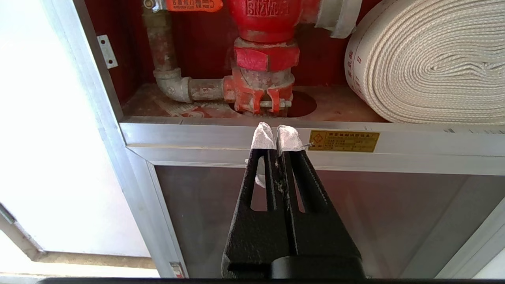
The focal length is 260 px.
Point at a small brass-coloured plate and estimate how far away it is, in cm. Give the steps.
Pixel: (346, 141)
Edges: (310, 140), (376, 142)
Apparent size = √((376 − 310)² + (142 − 140)²) = 66 px
Physical size ≈ 9.2 cm
Depth = focal length × physical size ÷ apparent size = 260 × 9.2 ÷ 66 = 36.2 cm
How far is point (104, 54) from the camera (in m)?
0.317
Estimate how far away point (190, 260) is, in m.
0.565
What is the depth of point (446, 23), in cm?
30.0
